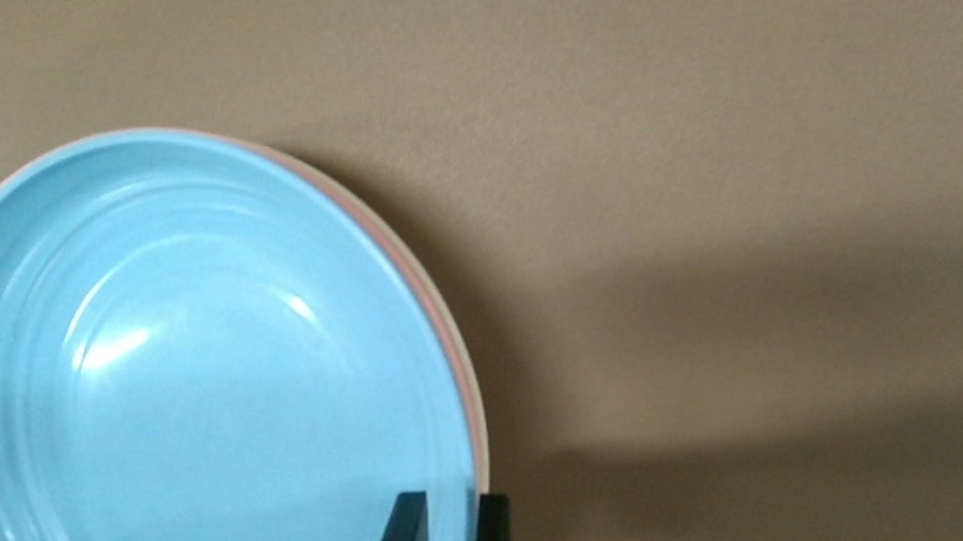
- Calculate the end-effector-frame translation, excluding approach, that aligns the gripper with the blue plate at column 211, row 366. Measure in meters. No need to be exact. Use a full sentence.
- To point right at the blue plate, I need to shift 0.09 metres to the left and 0.03 metres up.
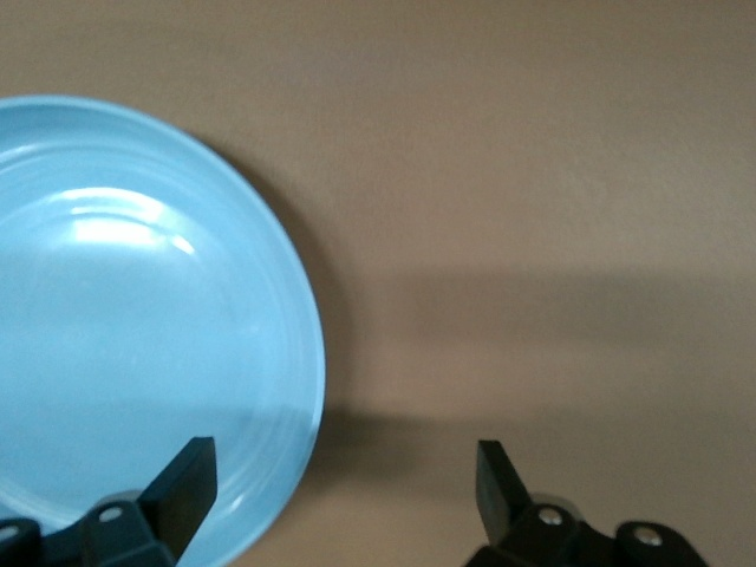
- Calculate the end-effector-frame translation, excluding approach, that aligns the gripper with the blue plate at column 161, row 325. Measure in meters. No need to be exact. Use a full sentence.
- To point right at the blue plate, I need to shift 0.08 metres to the left and 0.04 metres up.
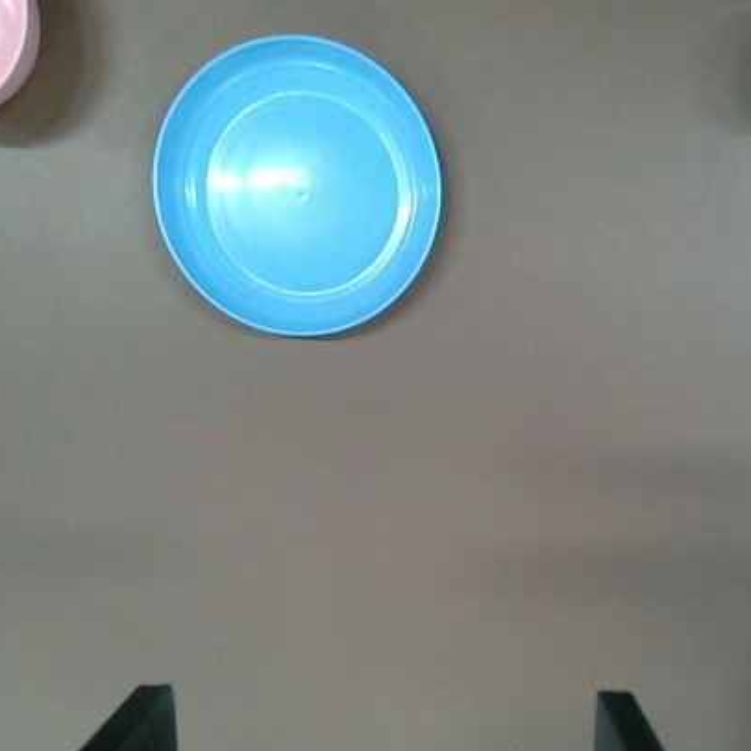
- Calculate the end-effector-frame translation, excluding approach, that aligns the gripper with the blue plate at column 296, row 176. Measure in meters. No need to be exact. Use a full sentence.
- To point right at the blue plate, I need to shift 0.09 metres to the left and 0.21 metres up.
